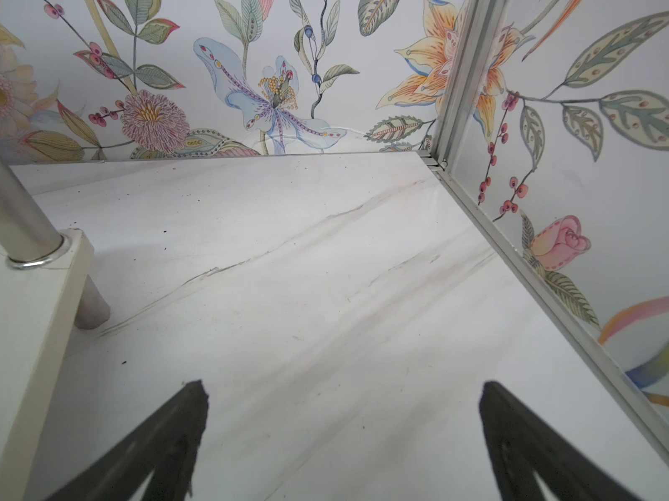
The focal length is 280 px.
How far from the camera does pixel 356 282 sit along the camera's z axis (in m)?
0.26

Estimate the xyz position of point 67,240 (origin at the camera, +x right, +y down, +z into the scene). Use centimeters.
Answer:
(-17.4, -0.6, 18.7)

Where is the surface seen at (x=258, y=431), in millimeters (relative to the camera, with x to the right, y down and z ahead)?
(-46, 103, 178)

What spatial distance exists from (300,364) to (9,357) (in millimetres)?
147

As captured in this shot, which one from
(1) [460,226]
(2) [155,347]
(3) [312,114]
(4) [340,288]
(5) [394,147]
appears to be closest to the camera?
(2) [155,347]

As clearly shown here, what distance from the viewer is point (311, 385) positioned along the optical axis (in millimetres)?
196

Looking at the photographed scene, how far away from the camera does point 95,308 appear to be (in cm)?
21.1

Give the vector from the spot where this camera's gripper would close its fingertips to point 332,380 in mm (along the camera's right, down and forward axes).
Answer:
(-3, 38, 103)

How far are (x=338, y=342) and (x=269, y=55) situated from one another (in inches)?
15.06

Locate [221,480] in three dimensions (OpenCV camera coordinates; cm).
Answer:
(-6.2, 11.8, 16.2)

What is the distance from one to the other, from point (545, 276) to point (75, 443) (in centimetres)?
44.0

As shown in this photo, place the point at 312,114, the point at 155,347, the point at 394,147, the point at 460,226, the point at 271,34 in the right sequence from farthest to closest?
the point at 394,147 → the point at 312,114 → the point at 271,34 → the point at 460,226 → the point at 155,347

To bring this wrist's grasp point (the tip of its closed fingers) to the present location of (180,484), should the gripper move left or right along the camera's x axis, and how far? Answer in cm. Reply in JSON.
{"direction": "left", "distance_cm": 4.5}

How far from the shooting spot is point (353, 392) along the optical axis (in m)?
0.19

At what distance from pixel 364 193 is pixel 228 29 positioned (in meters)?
0.28

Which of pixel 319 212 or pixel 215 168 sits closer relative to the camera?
pixel 319 212

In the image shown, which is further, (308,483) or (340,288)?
(340,288)

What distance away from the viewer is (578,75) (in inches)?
10.63

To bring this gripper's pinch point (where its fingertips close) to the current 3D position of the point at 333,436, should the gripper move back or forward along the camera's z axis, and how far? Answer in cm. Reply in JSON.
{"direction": "forward", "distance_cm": 8.0}

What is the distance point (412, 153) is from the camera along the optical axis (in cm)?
45.2

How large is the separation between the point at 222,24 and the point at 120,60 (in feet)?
0.47

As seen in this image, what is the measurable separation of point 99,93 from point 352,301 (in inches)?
17.55

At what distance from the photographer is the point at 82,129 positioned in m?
0.41

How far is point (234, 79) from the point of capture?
1.327ft

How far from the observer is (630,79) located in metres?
0.23

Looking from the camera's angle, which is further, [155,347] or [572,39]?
[572,39]

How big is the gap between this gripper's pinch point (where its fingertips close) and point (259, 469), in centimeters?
10.7
